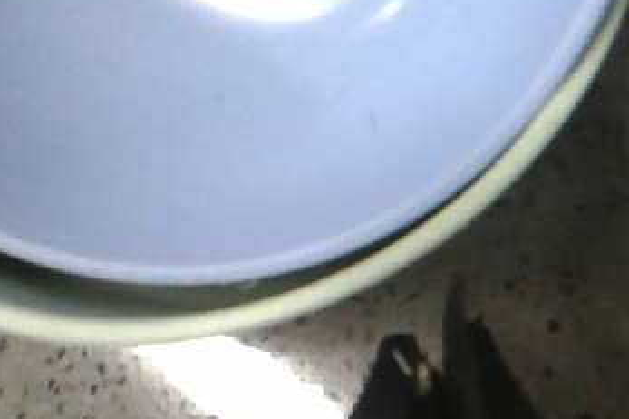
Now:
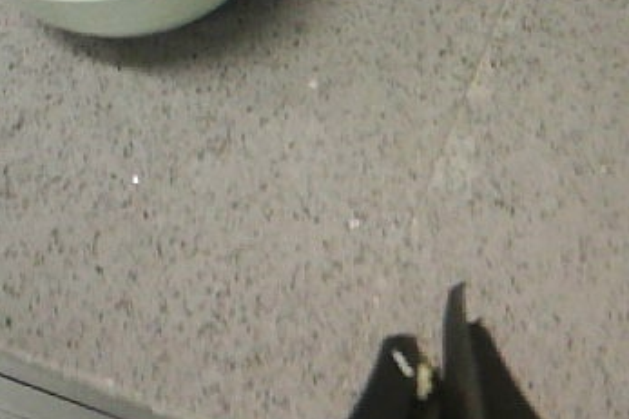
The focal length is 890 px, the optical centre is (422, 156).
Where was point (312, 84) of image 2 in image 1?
out of view
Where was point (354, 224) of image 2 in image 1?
out of view
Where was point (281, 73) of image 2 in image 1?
hidden
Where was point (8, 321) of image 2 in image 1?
out of view
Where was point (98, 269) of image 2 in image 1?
out of view
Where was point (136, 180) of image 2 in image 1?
out of view
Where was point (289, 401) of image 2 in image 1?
out of view
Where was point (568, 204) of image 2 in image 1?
out of view
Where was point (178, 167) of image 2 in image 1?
out of view
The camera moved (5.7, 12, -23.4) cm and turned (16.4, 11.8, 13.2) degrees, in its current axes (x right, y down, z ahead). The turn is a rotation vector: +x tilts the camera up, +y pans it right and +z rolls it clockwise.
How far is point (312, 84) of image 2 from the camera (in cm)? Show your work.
In image 1: out of view, so can't triangulate
Estimated depth ≈ 36.8 cm
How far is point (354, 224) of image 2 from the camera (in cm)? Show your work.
In image 1: out of view, so can't triangulate
Estimated depth ≈ 33.6 cm
